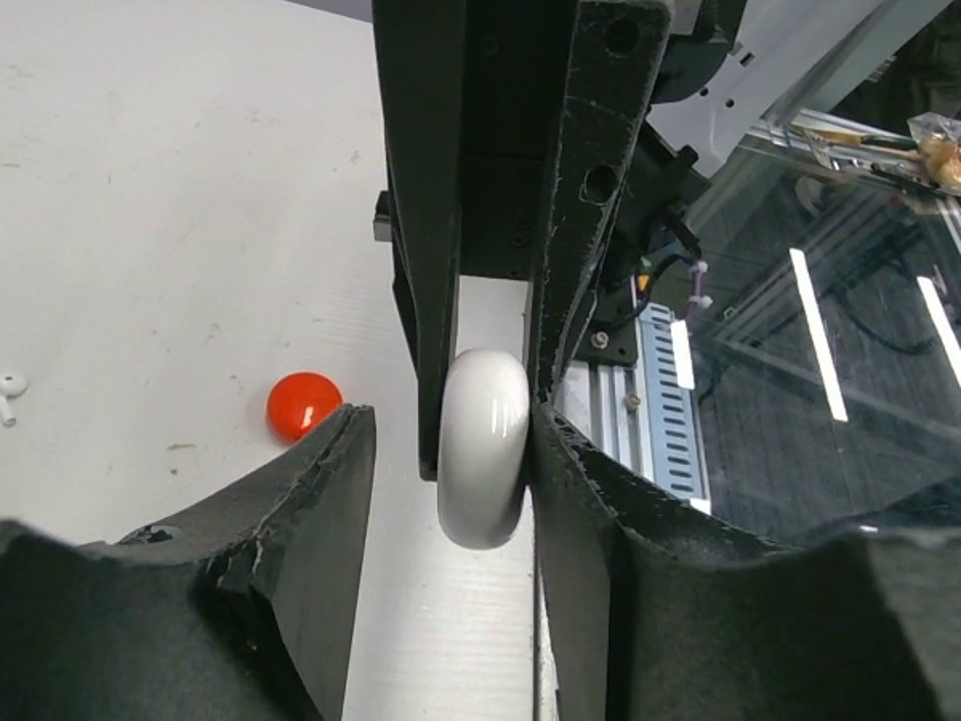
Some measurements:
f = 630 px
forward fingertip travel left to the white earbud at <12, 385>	14 centimetres
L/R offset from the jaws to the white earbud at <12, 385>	27 centimetres left
